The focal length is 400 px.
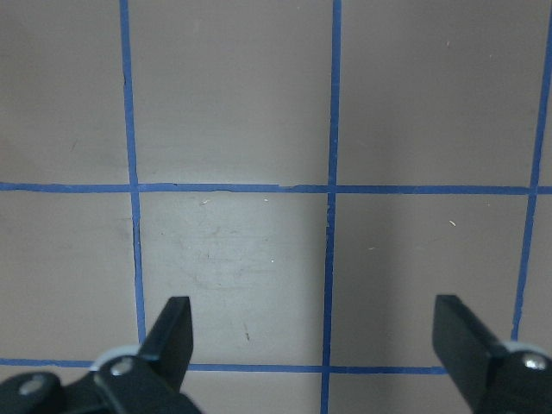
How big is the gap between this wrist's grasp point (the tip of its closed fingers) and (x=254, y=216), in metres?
0.34

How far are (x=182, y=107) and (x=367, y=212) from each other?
254mm

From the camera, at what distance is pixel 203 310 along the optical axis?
52.0 cm

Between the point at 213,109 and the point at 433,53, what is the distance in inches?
10.22

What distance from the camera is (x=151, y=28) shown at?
18.02 inches

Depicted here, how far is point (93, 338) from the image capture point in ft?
1.74

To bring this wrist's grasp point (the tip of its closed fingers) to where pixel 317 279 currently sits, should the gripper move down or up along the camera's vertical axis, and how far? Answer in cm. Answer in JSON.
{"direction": "down", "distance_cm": 5.5}

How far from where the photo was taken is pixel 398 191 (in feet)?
1.60

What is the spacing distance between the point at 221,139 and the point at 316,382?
34.0 centimetres

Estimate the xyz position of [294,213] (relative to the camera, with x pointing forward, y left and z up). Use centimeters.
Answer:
(49.4, -1.4, -1.0)

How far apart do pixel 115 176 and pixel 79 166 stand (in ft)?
0.14

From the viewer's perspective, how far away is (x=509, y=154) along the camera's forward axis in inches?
18.72

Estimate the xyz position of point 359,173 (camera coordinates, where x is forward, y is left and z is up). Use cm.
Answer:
(48.4, -9.1, 3.8)

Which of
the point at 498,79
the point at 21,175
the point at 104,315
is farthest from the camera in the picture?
the point at 104,315

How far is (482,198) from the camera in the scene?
0.49 m

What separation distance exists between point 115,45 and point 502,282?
1.794ft

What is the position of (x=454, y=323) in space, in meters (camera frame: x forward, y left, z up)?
(0.125, -0.053, -0.037)

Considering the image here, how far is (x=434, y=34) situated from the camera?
453 mm

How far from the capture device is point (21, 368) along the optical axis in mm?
540

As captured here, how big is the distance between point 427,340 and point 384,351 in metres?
0.06

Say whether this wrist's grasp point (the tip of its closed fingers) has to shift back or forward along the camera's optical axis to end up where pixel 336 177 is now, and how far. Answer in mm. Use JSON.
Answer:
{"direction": "forward", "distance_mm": 326}

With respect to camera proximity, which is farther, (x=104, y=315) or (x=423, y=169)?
(x=104, y=315)

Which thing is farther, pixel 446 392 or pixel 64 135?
pixel 446 392

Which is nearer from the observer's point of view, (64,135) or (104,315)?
(64,135)

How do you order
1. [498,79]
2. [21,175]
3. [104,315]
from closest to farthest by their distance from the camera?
[498,79] < [21,175] < [104,315]

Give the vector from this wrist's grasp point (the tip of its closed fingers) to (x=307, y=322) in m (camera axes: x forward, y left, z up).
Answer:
(0.361, -0.020, -0.112)

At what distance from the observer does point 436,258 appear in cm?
50.1
